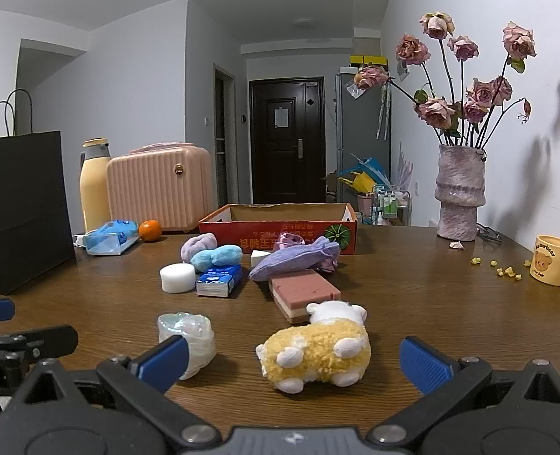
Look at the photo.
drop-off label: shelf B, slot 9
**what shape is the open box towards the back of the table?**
It's rectangular.

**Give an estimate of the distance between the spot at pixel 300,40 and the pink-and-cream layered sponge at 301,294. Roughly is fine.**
Close to 491 centimetres.

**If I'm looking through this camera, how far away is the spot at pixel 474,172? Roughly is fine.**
68 centimetres or so.

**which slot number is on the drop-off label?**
slot 9

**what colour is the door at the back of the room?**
The door is dark brown.

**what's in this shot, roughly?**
A wooden table in a home with a plush toy, assorted small items, an open box, a small suitcase and a vase of flowers, with gripper parts along the bottom edge.

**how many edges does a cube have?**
A cube has 12 edges.

